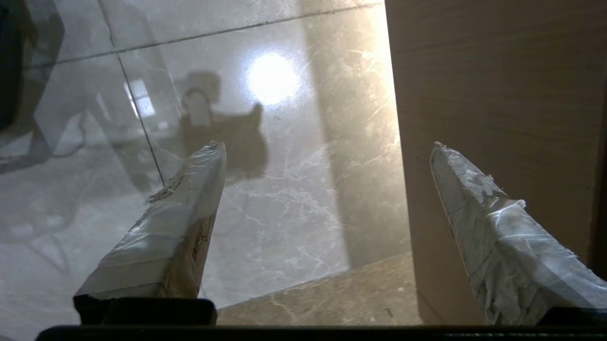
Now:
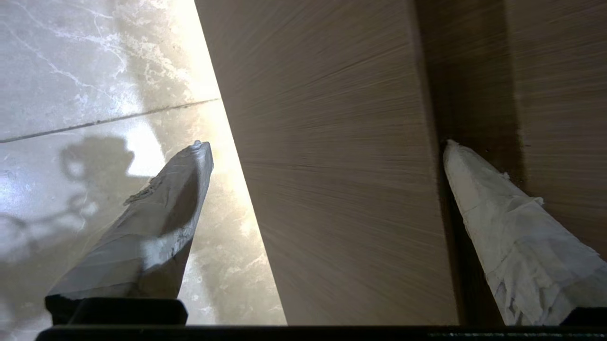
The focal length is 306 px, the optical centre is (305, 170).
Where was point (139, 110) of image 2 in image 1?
[297, 13]
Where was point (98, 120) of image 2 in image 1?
[267, 21]
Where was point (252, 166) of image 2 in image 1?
[409, 52]
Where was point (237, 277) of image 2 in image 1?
[356, 170]
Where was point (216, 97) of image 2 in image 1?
[360, 5]
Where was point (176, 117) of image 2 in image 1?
[324, 22]
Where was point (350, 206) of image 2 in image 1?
[515, 58]
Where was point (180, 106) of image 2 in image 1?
[329, 12]
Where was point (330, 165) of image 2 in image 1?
[502, 26]
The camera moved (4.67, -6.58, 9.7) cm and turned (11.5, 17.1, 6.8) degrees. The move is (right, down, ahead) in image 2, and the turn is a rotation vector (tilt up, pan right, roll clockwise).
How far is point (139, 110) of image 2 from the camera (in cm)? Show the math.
Match in image 1: (297, 13)
Lens distortion: small
Without the rotation = (297, 13) rotated by (-11.5, -17.1, -6.8) degrees = (191, 85)
Shift in x = 191 - 139 = 52 px
Pixels from centre = 191 - 305 = -114 px
Depth = (focal length × move right - pixels from centre × move ahead) / shift = (306 × 4.67 - (-114) × 9.7) / 52 = (1429.02 - (-1105.8)) / 52 = 2534.82 / 52 = 48.7 cm
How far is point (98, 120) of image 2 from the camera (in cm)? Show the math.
Match in image 1: (267, 21)
Lens distortion: small
Without the rotation = (267, 21) rotated by (-11.5, -17.1, -6.8) degrees = (160, 92)
Shift in x = 160 - 98 = 62 px
Pixels from centre = 160 - 305 = -145 px
Depth = (focal length × move right - pixels from centre × move ahead) / shift = (306 × 4.67 - (-145) × 9.7) / 62 = (1429.02 - (-1406.5)) / 62 = 2835.52 / 62 = 45.7 cm
